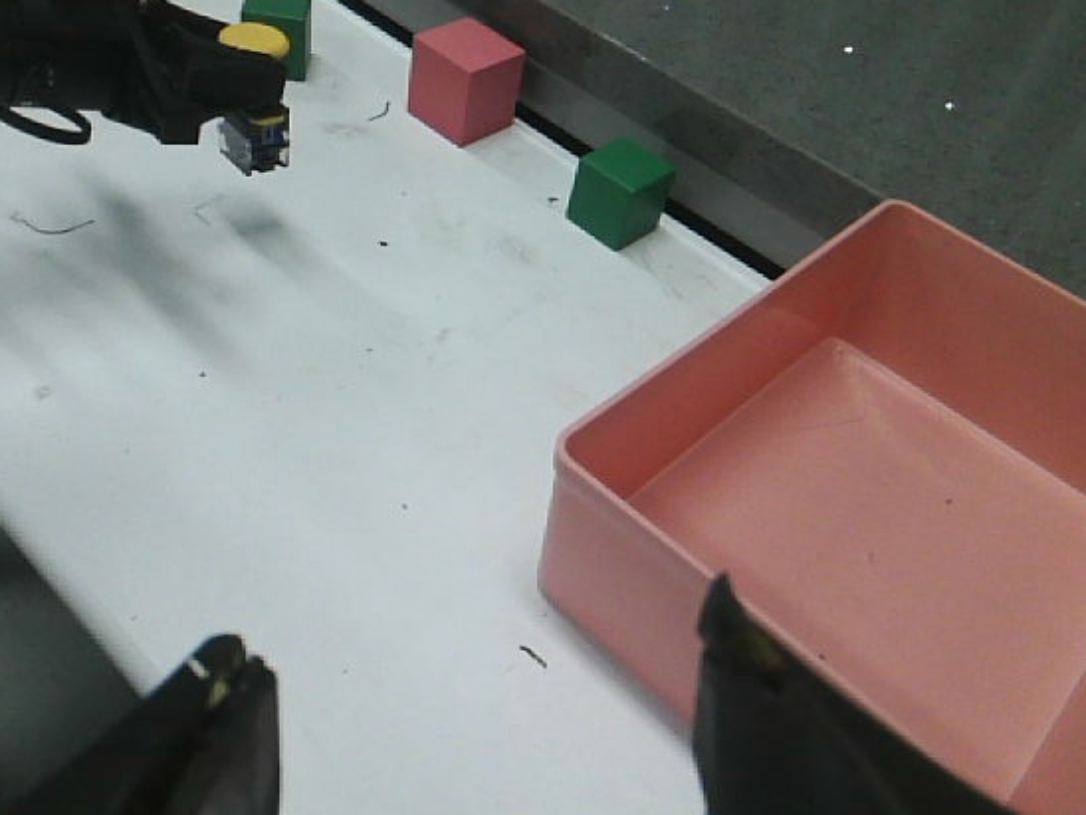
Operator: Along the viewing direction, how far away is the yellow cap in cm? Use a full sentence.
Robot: Along the camera's viewing axis, the yellow cap is 54 centimeters out.
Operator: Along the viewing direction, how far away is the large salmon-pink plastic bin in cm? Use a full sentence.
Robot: Along the camera's viewing axis, the large salmon-pink plastic bin is 57 centimeters out.
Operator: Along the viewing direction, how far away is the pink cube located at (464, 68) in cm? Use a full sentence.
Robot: Along the camera's viewing axis, the pink cube located at (464, 68) is 69 centimeters out.
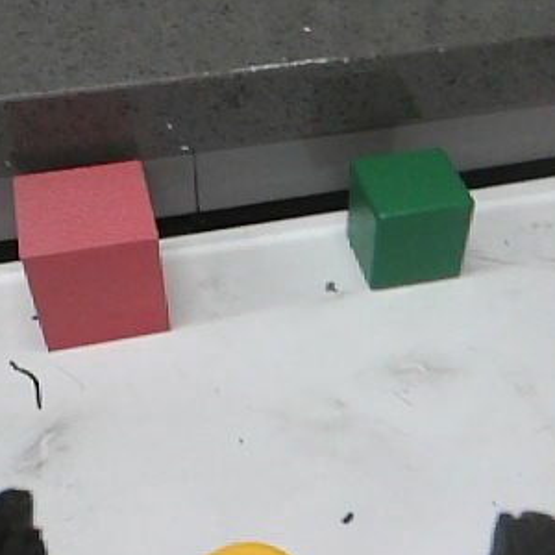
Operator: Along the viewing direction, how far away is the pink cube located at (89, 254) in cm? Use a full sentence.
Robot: Along the camera's viewing axis, the pink cube located at (89, 254) is 39 centimeters out.
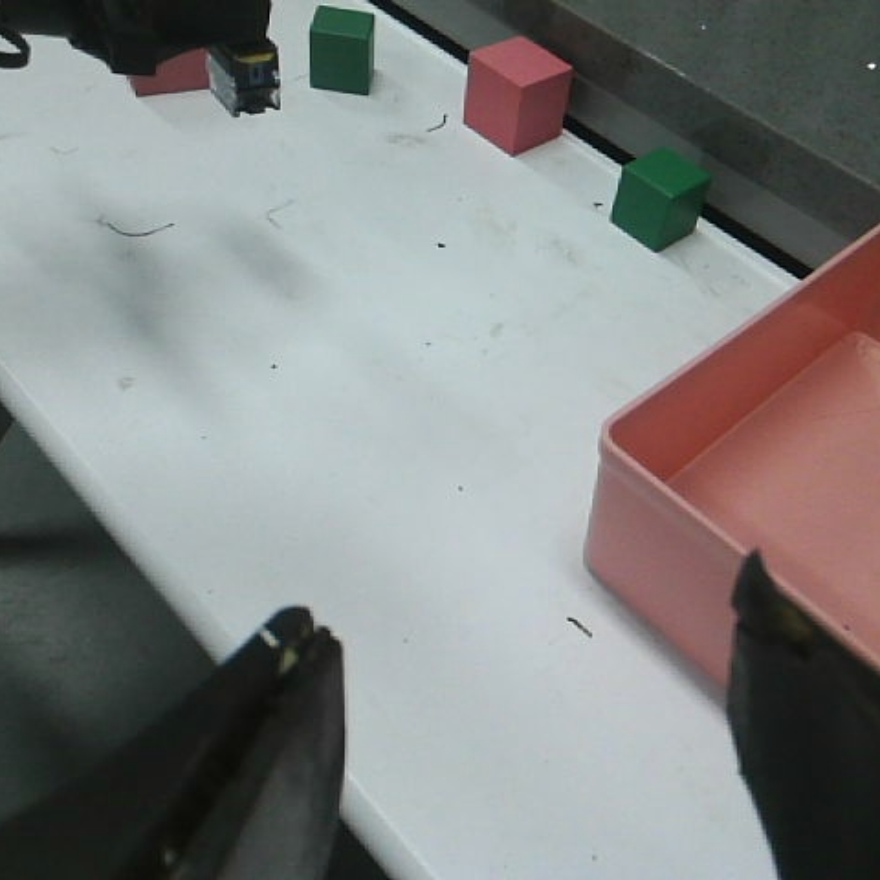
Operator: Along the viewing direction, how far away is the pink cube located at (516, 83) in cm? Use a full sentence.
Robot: Along the camera's viewing axis, the pink cube located at (516, 83) is 69 centimeters out.
